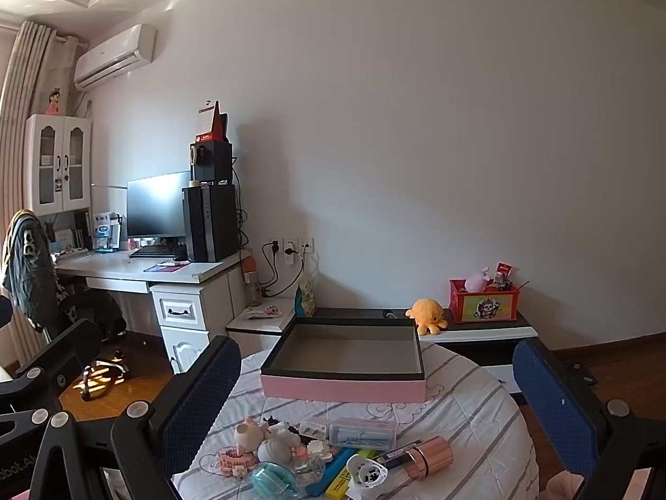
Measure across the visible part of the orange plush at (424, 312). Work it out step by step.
Actual size ≈ 19.0 cm
Opposite edges: (416, 300), (439, 333)
Size in pixels = √((439 − 416)² + (333 − 300)²) = 40 px
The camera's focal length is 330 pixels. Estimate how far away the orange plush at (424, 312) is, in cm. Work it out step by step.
Depth = focal length × actual size / size in pixels = 330 × 19.0 / 40 = 156.8 cm
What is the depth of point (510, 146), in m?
1.607
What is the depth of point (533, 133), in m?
1.587
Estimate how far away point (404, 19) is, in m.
1.523
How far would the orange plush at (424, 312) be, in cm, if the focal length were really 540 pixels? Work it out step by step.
Depth = focal length × actual size / size in pixels = 540 × 19.0 / 40 = 256.5 cm
